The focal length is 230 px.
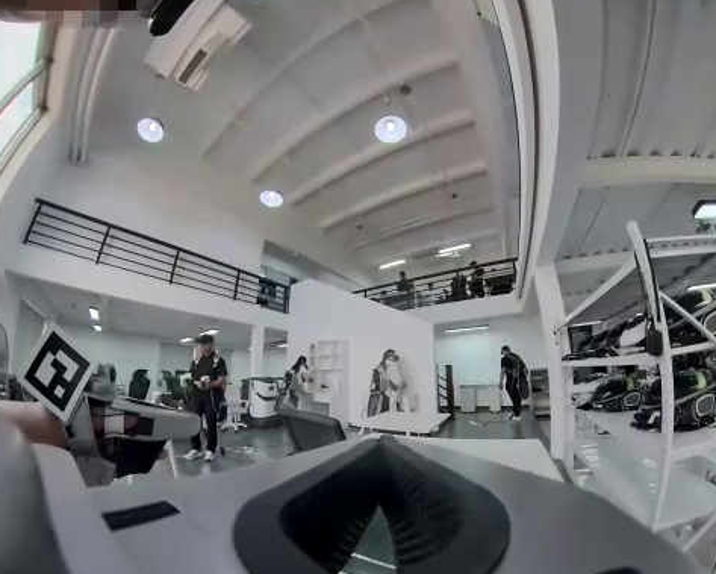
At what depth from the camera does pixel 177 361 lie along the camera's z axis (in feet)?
17.276

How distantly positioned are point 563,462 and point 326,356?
4.156 m

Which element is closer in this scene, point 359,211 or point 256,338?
point 256,338

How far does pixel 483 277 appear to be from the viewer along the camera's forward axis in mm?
4826

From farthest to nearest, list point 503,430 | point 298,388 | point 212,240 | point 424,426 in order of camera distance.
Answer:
point 212,240
point 298,388
point 503,430
point 424,426

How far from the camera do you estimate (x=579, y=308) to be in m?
1.284

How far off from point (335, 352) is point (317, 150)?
4380mm

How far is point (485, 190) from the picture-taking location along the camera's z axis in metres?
5.157

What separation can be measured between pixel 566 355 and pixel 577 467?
128.3cm

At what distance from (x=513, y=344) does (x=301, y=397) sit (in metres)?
4.607

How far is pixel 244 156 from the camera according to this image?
4943 mm

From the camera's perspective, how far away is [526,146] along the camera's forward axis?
1296 millimetres

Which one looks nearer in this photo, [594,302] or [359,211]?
[594,302]

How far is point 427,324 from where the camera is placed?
3754 millimetres

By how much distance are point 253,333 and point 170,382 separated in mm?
2153

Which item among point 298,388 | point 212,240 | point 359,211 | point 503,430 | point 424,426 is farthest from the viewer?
point 359,211

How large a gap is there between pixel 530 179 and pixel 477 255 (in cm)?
503.9

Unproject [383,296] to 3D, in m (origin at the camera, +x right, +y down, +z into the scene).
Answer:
(0.681, 0.234, 6.068)

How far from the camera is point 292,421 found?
1.087 m

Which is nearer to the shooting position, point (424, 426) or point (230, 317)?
point (424, 426)

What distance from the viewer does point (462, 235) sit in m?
6.306

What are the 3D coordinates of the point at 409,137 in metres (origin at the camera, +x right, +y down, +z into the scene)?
(1.012, -3.209, 4.480)

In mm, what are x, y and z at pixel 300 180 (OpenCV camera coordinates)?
(-1459, -2690, 5659)
